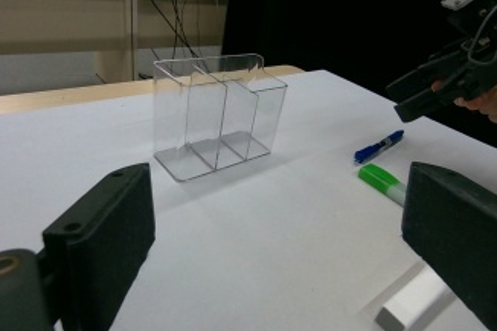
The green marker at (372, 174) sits 14.6 inches from the camera.
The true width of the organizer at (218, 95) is 5.1 inches.
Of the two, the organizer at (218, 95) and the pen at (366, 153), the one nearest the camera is the organizer.
